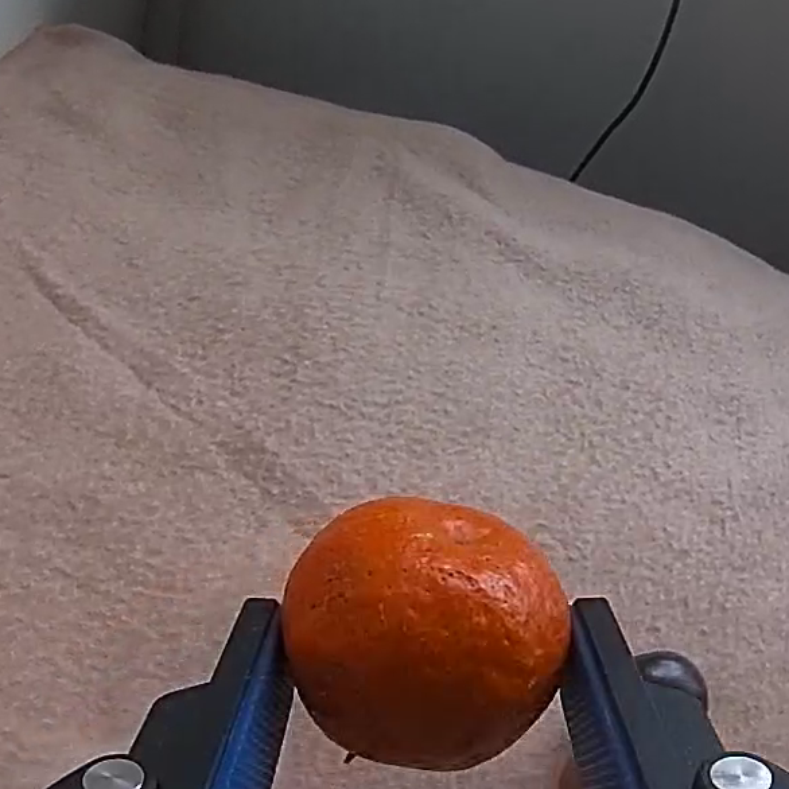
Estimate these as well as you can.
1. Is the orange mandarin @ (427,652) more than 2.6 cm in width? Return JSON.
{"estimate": true}
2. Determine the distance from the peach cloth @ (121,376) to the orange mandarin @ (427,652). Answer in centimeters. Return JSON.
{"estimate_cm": 12.5}
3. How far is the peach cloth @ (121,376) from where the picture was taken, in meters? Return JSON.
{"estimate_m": 0.192}
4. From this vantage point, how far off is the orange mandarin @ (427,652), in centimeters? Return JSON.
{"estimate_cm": 9.8}
